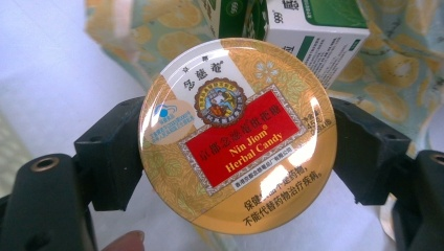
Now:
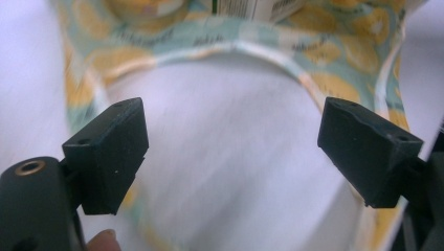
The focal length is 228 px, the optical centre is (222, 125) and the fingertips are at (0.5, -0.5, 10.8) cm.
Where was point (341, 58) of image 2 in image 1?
[376, 111]
